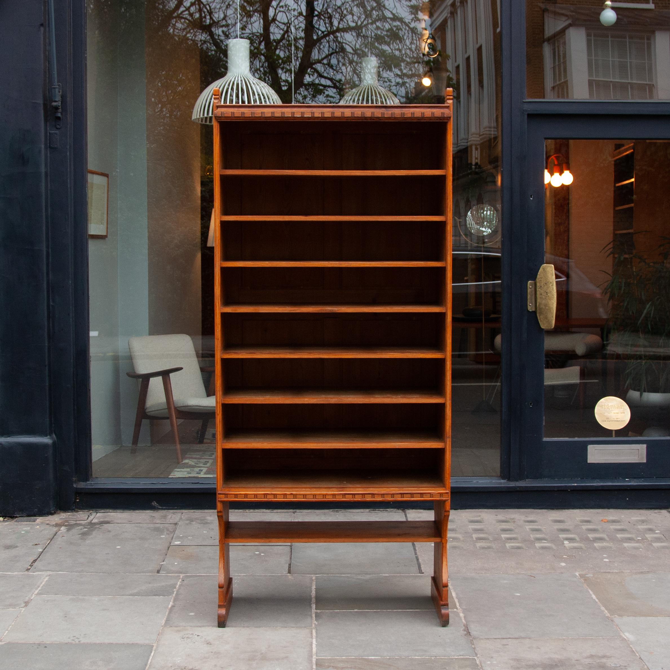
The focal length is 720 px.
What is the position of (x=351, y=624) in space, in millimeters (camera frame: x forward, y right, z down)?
(3221, 72, 1298)

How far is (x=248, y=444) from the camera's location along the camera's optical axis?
3.29 metres

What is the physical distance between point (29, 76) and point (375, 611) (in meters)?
3.73

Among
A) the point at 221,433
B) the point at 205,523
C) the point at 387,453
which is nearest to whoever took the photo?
the point at 221,433

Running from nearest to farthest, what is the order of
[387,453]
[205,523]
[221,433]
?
[221,433]
[387,453]
[205,523]

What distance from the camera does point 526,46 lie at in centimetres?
464

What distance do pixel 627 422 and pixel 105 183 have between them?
3857mm

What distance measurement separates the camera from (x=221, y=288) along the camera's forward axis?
10.8ft

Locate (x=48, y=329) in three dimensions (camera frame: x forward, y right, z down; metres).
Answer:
(4.57, -1.82, -0.03)

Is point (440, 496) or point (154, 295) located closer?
point (440, 496)

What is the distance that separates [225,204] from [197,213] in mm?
1405

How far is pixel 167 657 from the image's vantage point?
9.71 feet

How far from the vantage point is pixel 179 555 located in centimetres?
403

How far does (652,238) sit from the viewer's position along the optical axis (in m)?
4.75

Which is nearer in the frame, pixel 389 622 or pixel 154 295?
pixel 389 622

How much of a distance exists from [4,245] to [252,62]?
1.99m

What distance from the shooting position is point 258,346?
3.72 metres

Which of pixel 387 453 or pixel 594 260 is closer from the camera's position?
pixel 387 453

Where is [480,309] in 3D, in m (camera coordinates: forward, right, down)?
(4.73, 0.96, -0.17)

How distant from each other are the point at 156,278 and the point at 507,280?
237 centimetres

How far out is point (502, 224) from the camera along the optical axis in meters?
4.67

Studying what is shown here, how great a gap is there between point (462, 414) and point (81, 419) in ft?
8.25

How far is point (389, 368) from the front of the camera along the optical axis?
3.88 meters
